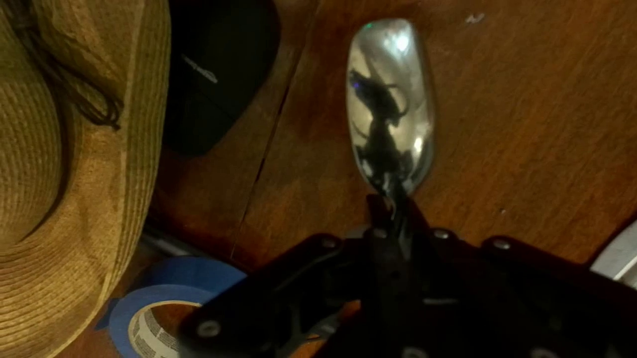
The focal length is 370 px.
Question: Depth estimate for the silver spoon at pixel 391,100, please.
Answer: 14.3 cm

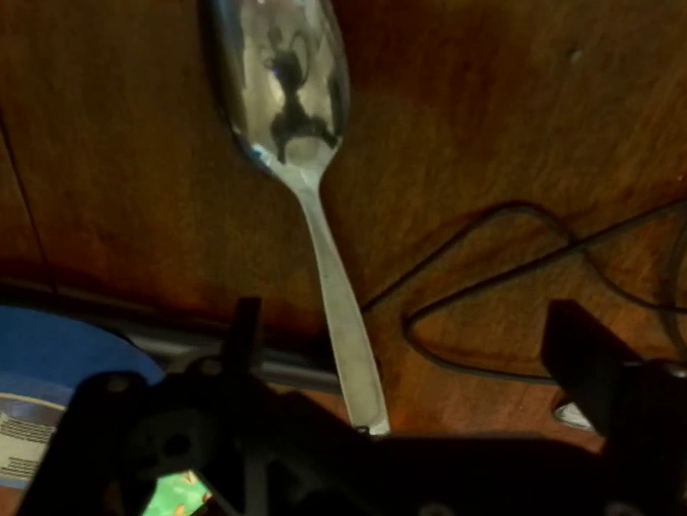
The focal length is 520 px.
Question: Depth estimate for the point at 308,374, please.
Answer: 22.6 cm

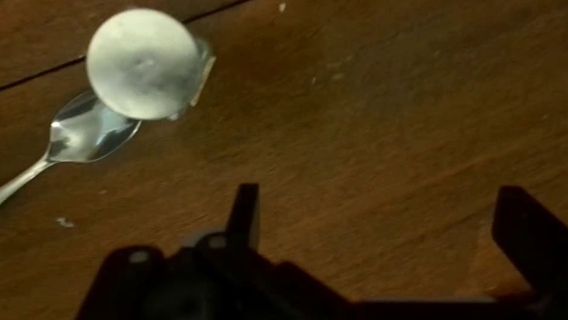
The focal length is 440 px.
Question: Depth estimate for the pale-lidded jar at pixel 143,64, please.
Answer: 17.3 cm

